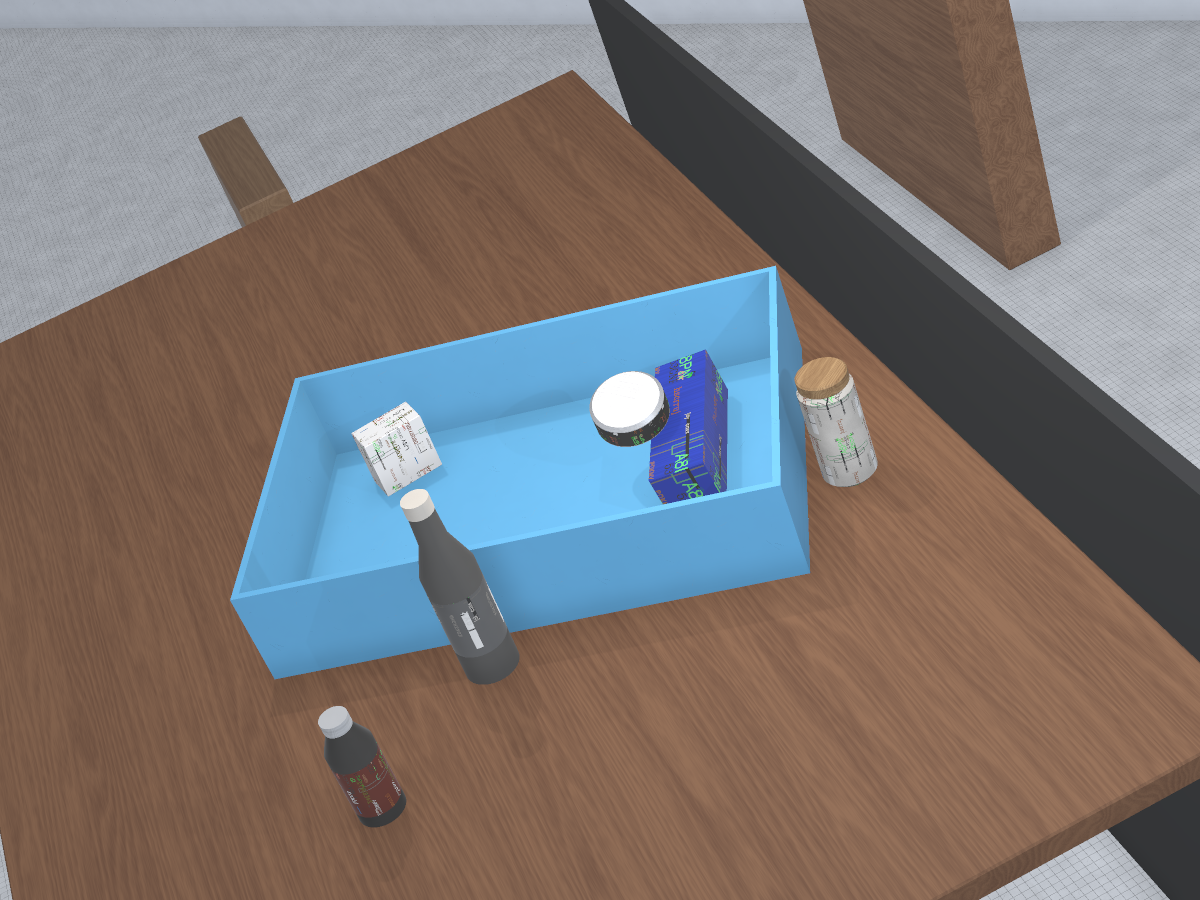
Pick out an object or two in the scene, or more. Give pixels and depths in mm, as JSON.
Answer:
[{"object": "box", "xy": [691, 431], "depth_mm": 2241}, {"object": "jar", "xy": [835, 422], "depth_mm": 2139}]

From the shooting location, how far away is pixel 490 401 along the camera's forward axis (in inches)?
97.94

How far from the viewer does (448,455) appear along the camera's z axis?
2474mm

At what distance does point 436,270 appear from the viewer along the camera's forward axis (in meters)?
2.840

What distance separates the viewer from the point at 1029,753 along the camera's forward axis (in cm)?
183.1

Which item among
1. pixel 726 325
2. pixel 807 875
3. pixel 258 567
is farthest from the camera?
pixel 726 325

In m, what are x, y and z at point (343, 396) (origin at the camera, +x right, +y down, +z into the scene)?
(-0.311, -0.065, 2.495)

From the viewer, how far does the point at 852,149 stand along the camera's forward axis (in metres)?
4.161

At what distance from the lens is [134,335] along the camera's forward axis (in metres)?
2.966

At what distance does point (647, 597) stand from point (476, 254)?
0.845 meters

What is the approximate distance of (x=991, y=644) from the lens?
1.950 meters

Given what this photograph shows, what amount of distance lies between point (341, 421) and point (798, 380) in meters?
0.647

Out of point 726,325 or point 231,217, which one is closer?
point 726,325

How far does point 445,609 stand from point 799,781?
1.345 feet

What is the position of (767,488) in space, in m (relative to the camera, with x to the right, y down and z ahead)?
(0.166, 0.038, 2.044)

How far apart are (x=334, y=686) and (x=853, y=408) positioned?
0.627m

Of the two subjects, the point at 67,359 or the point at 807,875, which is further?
the point at 67,359

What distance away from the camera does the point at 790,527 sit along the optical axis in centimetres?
207.4
